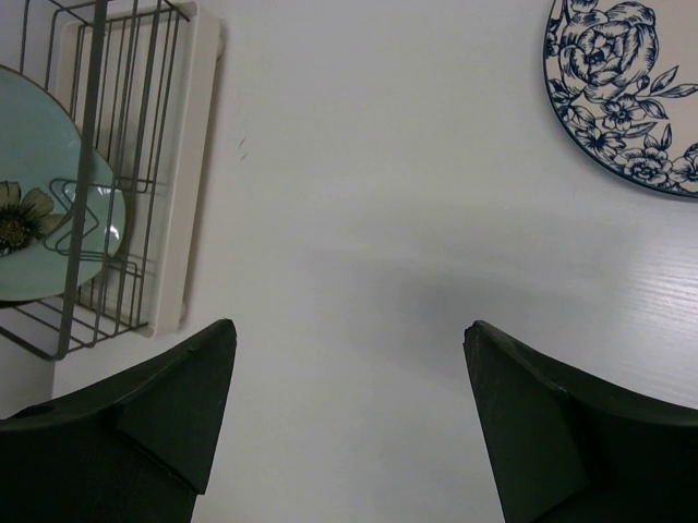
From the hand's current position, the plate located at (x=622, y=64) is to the right.
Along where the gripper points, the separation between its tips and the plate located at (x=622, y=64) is 21.1 cm.
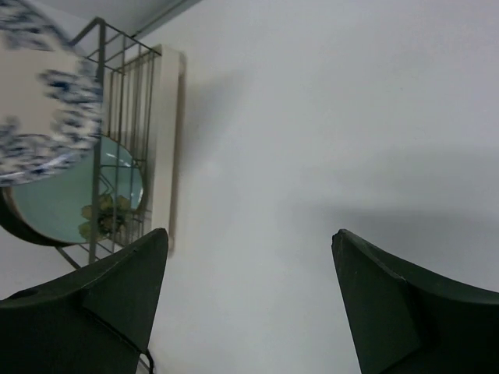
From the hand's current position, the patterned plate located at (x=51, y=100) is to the left.
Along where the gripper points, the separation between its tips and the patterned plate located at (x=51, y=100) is 16.9 cm.
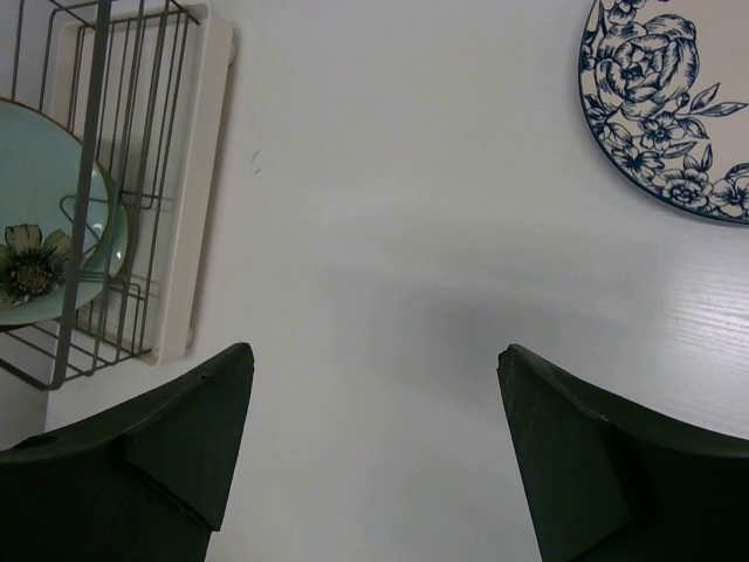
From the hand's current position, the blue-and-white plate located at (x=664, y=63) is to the right.
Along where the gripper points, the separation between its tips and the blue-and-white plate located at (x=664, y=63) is 21.8 cm.
